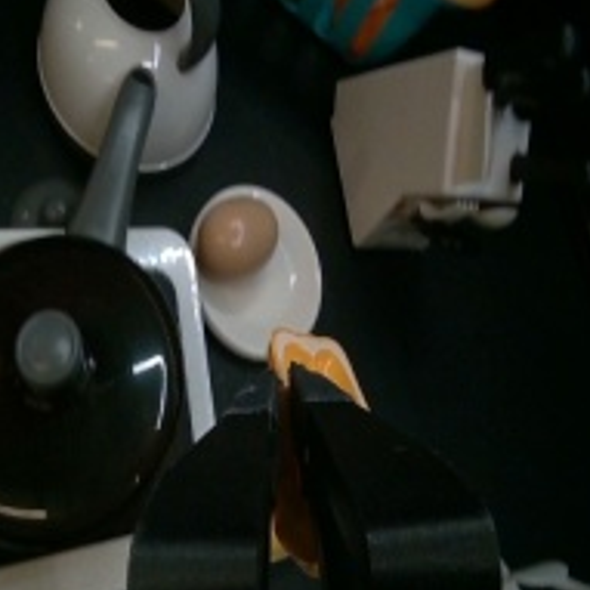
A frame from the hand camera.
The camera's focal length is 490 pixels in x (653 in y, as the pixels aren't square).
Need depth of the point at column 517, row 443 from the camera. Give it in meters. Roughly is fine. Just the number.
0.34
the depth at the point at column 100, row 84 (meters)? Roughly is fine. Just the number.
0.25
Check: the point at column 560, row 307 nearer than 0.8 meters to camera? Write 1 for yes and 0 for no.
1
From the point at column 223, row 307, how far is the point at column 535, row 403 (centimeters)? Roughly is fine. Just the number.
24
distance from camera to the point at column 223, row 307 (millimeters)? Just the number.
269
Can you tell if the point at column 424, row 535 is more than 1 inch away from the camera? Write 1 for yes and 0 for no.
1
